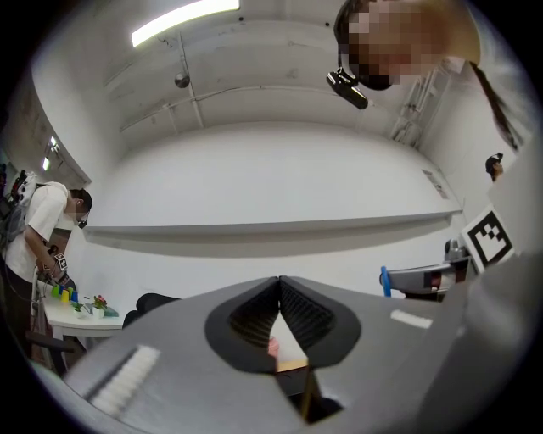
Report the depth value at the spot at (317, 118). Roughly is fine. Don't use digits.
one hundred forty-five centimetres
In this picture, how far from the camera is the spot at (318, 258)? Roughly is fine. Don't use digits.
seventy-one centimetres
Q: distance between the spot at (376, 155) and the spot at (211, 163)? Roughly is fine. Don't use digits.
one hundred seventy-three centimetres
Please report the distance between the lens and the spot at (204, 181). Roughly is fine. Don't use digits.
eighty-five centimetres
camera to the spot at (224, 148) distance pls
Roughly is fine. Don't use digits.
one hundred nine centimetres
